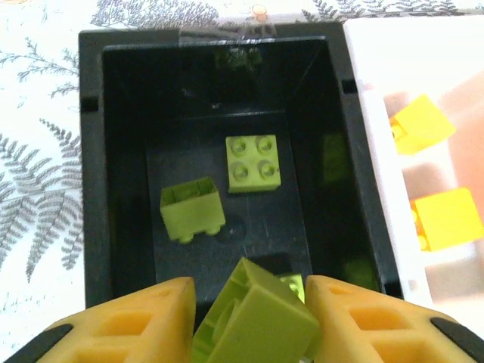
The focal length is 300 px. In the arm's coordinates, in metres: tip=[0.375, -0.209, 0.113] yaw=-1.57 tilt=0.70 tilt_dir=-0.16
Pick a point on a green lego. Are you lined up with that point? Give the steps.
Green lego: at (190, 206)
Where the gripper would land if lowered straight down: (250, 289)
Error right in the picture ~ -0.022 m
Error up in the picture ~ 0.036 m
Picture right, in the arm's axes = (cos(yaw), sin(yaw)) = (cos(-1.57), sin(-1.57)) = (0.001, -1.000)
Picture up, in the arm's axes = (-sin(yaw), cos(yaw)) = (1.000, 0.001)
Move = error right * picture right + error up * picture up = -0.022 * (0.001, -1.000) + 0.036 * (1.000, 0.001) = (0.036, 0.022) m
Target = tip + move = (0.375, -0.209) + (0.036, 0.022) = (0.411, -0.187) m
Distance to move = sqrt(0.036**2 + 0.022**2) = 0.042 m
Lined up (within 0.02 m)? 0.042 >= 0.02, so no
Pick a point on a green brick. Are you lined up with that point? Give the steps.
Green brick: at (252, 159)
Where the gripper would land if lowered straight down: (250, 289)
Error right in the picture ~ 0.013 m
Error up in the picture ~ 0.067 m
Picture right, in the arm's axes = (cos(yaw), sin(yaw)) = (cos(-1.57), sin(-1.57)) = (0.001, -1.000)
Picture up, in the arm's axes = (-sin(yaw), cos(yaw)) = (1.000, 0.001)
Move = error right * picture right + error up * picture up = 0.013 * (0.001, -1.000) + 0.067 * (1.000, 0.001) = (0.067, -0.013) m
Target = tip + move = (0.375, -0.209) + (0.067, -0.013) = (0.442, -0.222) m
Distance to move = sqrt(0.067**2 + (-0.013)**2) = 0.068 m
Lined up (within 0.02 m)? 0.068 >= 0.02, so no
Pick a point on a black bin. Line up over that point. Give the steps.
Black bin: at (163, 100)
Where the gripper would land if lowered straight down: (250, 289)
Error right in the picture ~ -0.040 m
Error up in the picture ~ 0.097 m
Picture right, in the arm's axes = (cos(yaw), sin(yaw)) = (cos(-1.57), sin(-1.57)) = (0.001, -1.000)
Picture up, in the arm's axes = (-sin(yaw), cos(yaw)) = (1.000, 0.001)
Move = error right * picture right + error up * picture up = -0.040 * (0.001, -1.000) + 0.097 * (1.000, 0.001) = (0.097, 0.040) m
Target = tip + move = (0.375, -0.209) + (0.097, 0.040) = (0.472, -0.169) m
Distance to move = sqrt(0.097**2 + 0.040**2) = 0.105 m
Lined up before moving (within 0.02 m)? 0.105 >= 0.02, so no
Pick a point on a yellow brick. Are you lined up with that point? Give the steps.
Yellow brick: at (420, 126)
Where the gripper would land if lowered straight down: (250, 289)
Error right in the picture ~ 0.119 m
Error up in the picture ~ 0.087 m
Picture right, in the arm's axes = (cos(yaw), sin(yaw)) = (cos(-1.57), sin(-1.57)) = (0.001, -1.000)
Picture up, in the arm's axes = (-sin(yaw), cos(yaw)) = (1.000, 0.001)
Move = error right * picture right + error up * picture up = 0.119 * (0.001, -1.000) + 0.087 * (1.000, 0.001) = (0.087, -0.119) m
Target = tip + move = (0.375, -0.209) + (0.087, -0.119) = (0.462, -0.328) m
Distance to move = sqrt(0.087**2 + (-0.119)**2) = 0.147 m
Lined up (within 0.02 m)? 0.147 >= 0.02, so no
